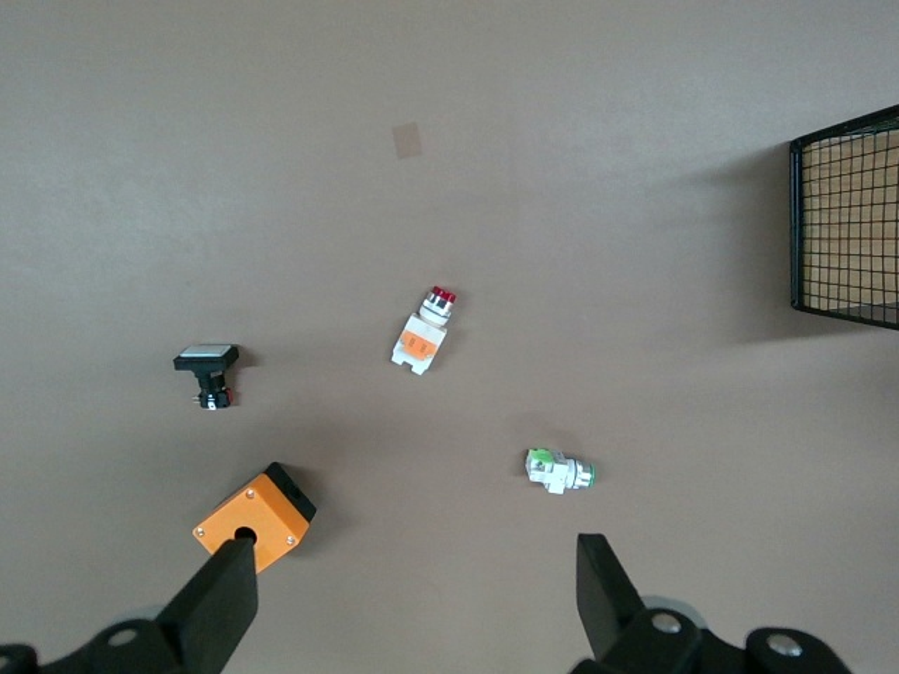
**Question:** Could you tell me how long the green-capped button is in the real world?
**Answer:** About 0.070 m

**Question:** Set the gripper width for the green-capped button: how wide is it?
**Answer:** About 0.038 m

